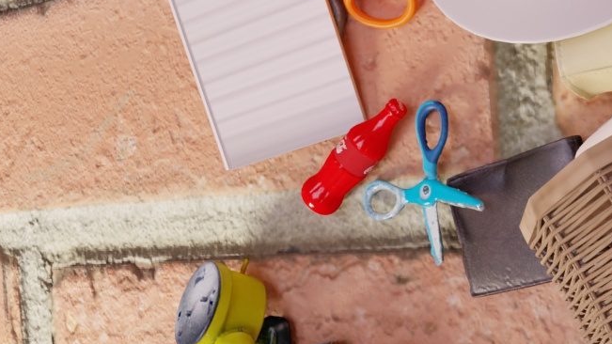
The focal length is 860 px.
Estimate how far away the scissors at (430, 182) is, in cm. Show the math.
Opposite edges: (445, 106), (368, 215)
True size parallel to the image plane: about 10.5 cm
Apparent size = sqrt((445 - 368)^2 + (215 - 106)^2) = 133 px
Depth = focal length * true size / apparent size = 860 * 10.5 / 133 = 67.9 cm
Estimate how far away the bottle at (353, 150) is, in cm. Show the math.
Opposite edges: (401, 103), (308, 208)
True size parallel to the image plane: about 11.6 cm
Apparent size = sqrt((401 - 308)^2 + (208 - 103)^2) = 140 px
Depth = focal length * true size / apparent size = 860 * 11.6 / 140 = 71.3 cm
